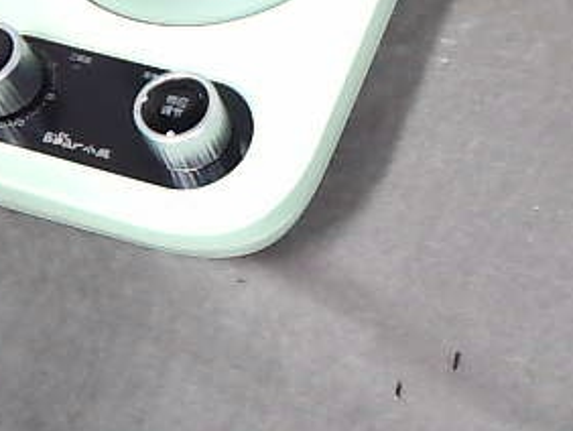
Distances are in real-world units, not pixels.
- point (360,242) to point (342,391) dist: 6.8 cm
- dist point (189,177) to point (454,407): 13.7 cm
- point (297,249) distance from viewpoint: 40.1 cm
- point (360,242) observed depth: 39.8 cm
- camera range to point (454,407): 35.5 cm
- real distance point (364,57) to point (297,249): 8.6 cm
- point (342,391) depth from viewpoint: 36.6 cm
